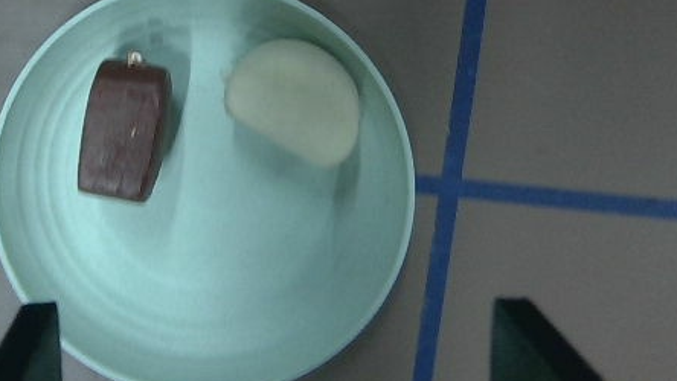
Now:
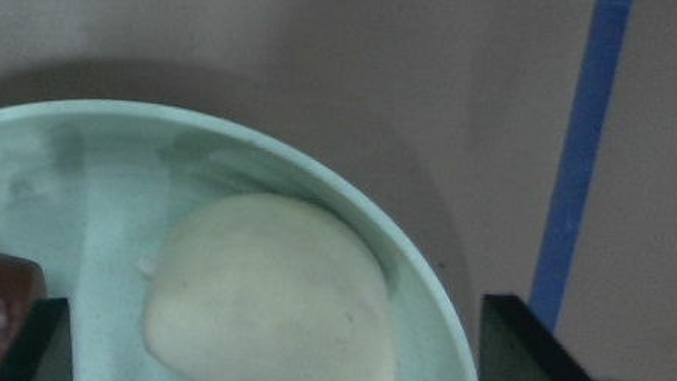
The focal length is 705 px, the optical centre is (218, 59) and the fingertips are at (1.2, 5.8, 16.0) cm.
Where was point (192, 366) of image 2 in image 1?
[250, 115]
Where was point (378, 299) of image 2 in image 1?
[351, 91]
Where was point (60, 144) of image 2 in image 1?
[179, 13]
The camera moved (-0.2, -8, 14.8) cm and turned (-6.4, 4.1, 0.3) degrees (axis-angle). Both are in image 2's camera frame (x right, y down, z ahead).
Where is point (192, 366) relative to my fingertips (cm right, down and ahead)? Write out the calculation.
In image 1: (250, 115)
Lens distortion: small
With the camera's turn undone = (250, 115) rotated by (6.4, -4.1, -0.3) degrees = (200, 36)
Disparity in y = 36 - 366 = -330 px
Pixels from centre = 36 - 59 = -23 px
Depth = (focal length · move down - pixels from centre · move ahead) / disparity = (705 · (-8) - (-23) · 14.8) / (-330) = (-5640 - (-340.4)) / (-330) = -5299.6 / (-330) = 16.1 cm
Right of the camera = (x - centre x) · depth / focal length = (192 - 218) · 16.1 / 705 = -0.6 cm
Down from the camera = (y - centre y) · depth / focal length = (366 - 59) · 16.1 / 705 = 7.0 cm
From the fingertips = (right, down, depth) - fingertips = (-0.6, 7.0, 16.1) - (1.2, 5.8, 16.0) = (-1.8, 1.2, 0.1) cm
Between the fingers? maybe
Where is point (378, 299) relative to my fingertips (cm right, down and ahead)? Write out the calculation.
In image 1: (351, 91)
Lens distortion: small
With the camera's turn undone = (351, 91) rotated by (6.4, -4.1, -0.3) degrees = (299, 12)
Disparity in y = 12 - 299 = -287 px
Pixels from centre = 12 - 59 = -47 px
Depth = (focal length · move down - pixels from centre · move ahead) / disparity = (705 · (-8) - (-47) · 14.8) / (-287) = (-5640 - (-695.6)) / (-287) = -4944.4 / (-287) = 17.2 cm
Right of the camera = (x - centre x) · depth / focal length = (378 - 218) · 17.2 / 705 = 3.9 cm
Down from the camera = (y - centre y) · depth / focal length = (299 - 59) · 17.2 / 705 = 5.9 cm
From the fingertips = (right, down, depth) - fingertips = (3.9, 5.9, 17.2) - (1.2, 5.8, 16.0) = (2.7, 0.1, 1.2) cm
Between the fingers? maybe
